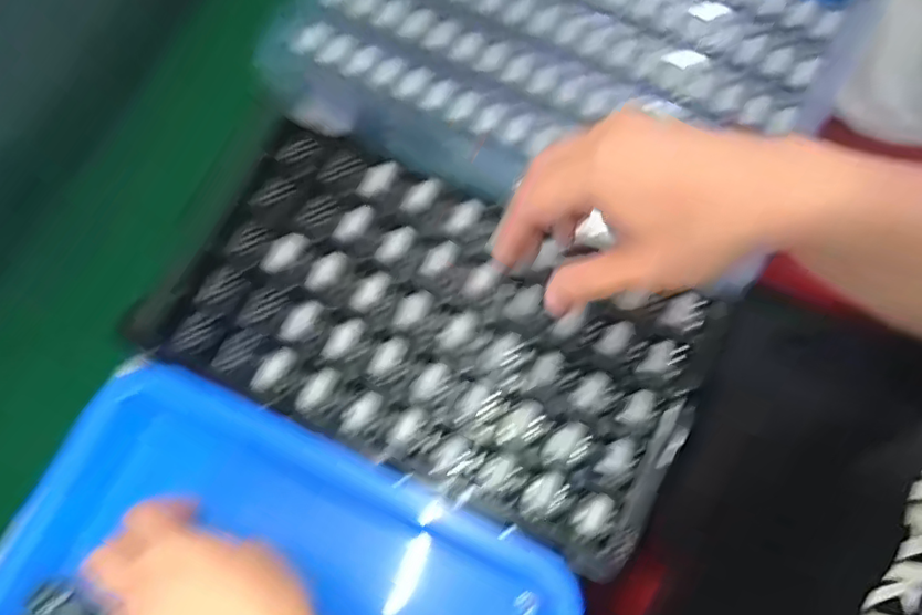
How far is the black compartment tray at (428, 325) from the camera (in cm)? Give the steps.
Edge pixels: (213, 225), (674, 460)
True span: about 34.4 cm
Span in pixels = sqrt((674 - 213)^2 + (460 - 225)^2) = 517 px
Focal length: about 670 px
Depth = focal length * true span / span in pixels = 670 * 34.4 / 517 = 44.6 cm
